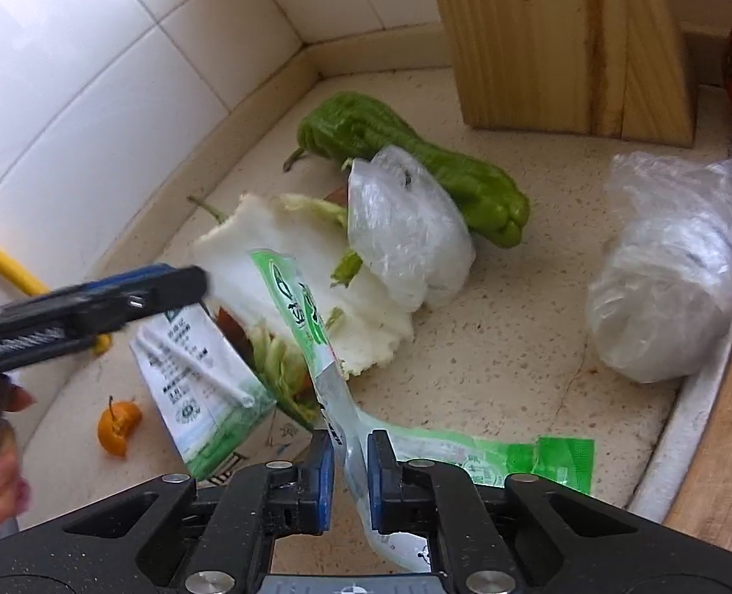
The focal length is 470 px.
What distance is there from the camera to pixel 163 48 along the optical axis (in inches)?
15.29

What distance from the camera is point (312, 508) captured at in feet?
0.29

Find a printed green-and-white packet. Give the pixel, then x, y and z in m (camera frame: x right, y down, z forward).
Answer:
(201, 386), at (-0.082, 0.044, 0.225)

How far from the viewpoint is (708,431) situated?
0.12 metres

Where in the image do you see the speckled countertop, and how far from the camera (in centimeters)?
(514, 349), 20.4 centimeters

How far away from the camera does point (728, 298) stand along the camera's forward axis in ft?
0.42

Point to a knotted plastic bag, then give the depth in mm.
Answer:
(673, 291), 137 mm

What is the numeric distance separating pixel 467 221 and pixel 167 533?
0.18 m

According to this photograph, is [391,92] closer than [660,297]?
No

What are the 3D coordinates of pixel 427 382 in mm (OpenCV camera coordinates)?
(28, 39, 216)

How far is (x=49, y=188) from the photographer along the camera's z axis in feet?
1.16

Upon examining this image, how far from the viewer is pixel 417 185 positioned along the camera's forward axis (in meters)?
0.18

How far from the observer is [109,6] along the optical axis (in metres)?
0.34

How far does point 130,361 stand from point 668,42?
0.42 meters

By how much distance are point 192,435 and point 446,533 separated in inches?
6.69

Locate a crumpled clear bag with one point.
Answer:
(405, 234)

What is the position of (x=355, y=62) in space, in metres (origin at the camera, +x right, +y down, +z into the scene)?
(-0.010, -0.247, 0.459)

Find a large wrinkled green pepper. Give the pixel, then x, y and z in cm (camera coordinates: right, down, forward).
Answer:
[478, 189], at (5.3, -5.1, 21.5)

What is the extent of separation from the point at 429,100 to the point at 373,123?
96mm

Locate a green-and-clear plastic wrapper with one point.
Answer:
(417, 450)

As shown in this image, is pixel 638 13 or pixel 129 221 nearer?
pixel 638 13

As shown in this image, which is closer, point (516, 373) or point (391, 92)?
point (516, 373)

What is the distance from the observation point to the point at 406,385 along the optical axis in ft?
0.72
